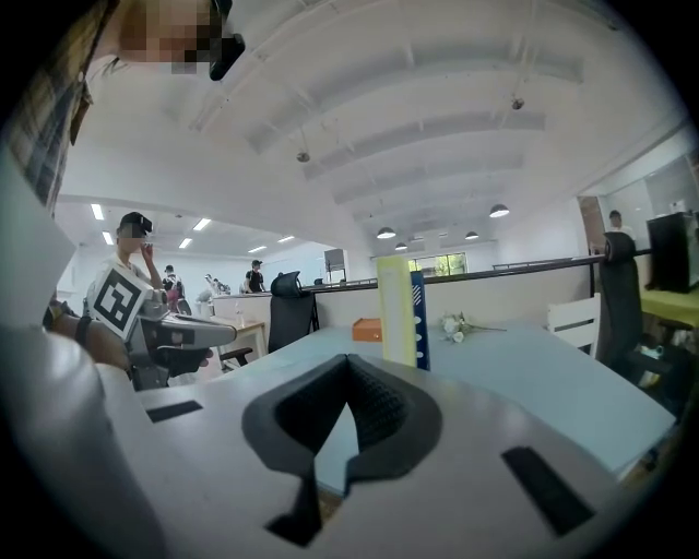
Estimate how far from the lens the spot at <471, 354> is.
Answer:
46.7cm or so.
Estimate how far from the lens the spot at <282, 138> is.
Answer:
223.7cm or so.
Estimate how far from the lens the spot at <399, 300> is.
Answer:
21.9cm or so.
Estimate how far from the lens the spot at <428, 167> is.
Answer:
327.9cm or so.
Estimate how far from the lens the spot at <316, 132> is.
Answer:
226.6cm or so.
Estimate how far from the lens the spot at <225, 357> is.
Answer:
89.3cm or so.
